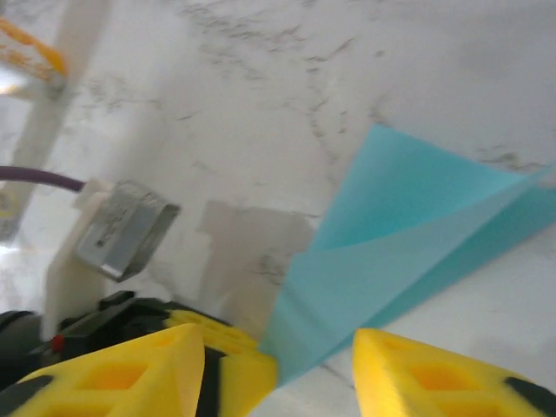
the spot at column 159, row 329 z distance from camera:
15 centimeters
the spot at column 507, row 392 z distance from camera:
6 centimeters
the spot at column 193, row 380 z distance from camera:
9 centimeters
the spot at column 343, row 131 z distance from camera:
19 centimeters
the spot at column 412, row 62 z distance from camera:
17 centimeters
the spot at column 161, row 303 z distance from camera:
19 centimeters
